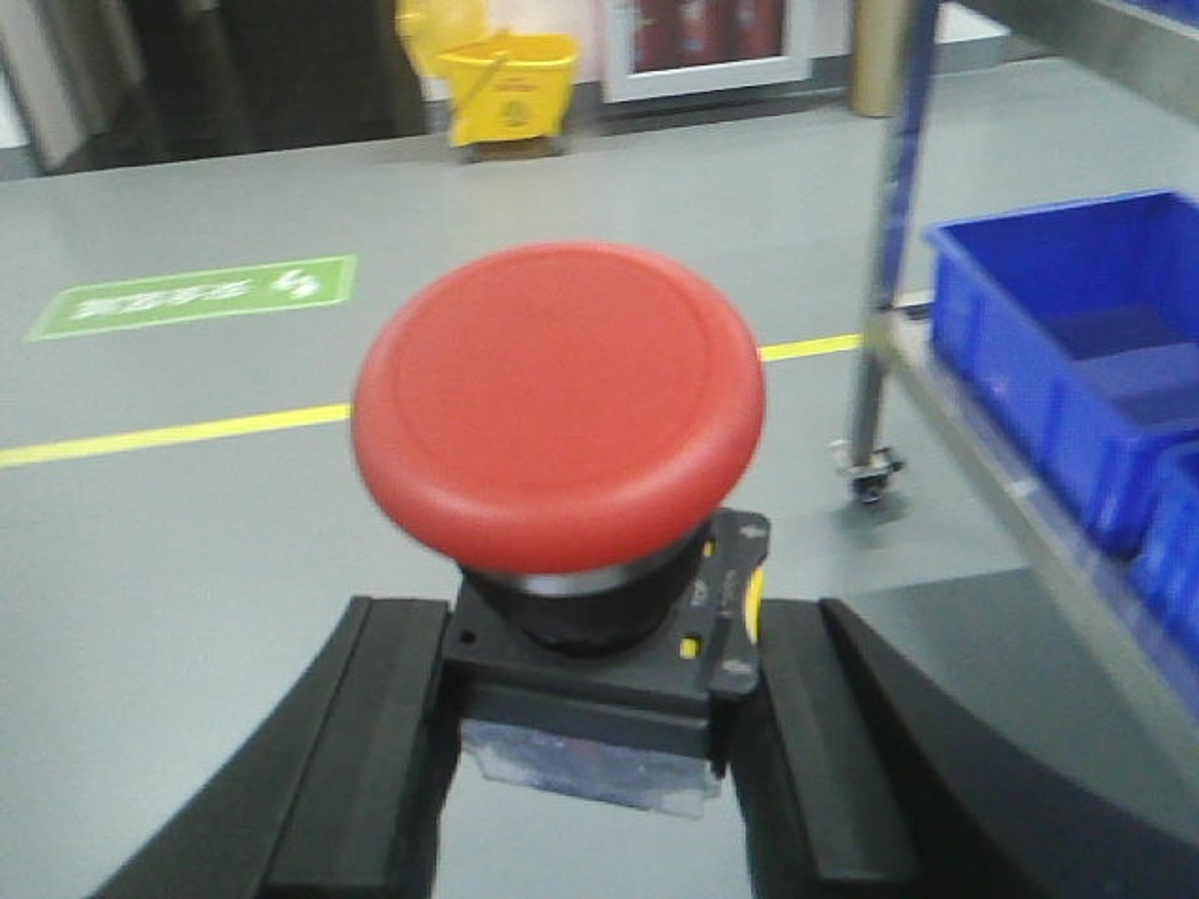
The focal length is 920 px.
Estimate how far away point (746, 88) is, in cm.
325.8
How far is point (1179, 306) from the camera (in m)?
1.224
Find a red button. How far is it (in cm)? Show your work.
Pixel: (561, 405)
Edge pixels: (353, 409), (765, 409)
Size in the image = 765 − 353 = 412 px
True size ≈ 4.3 cm
Distance = focal length × true size ÷ size in the image = 920 × 4.3 ÷ 412 = 9.6 cm
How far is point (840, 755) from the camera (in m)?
0.094
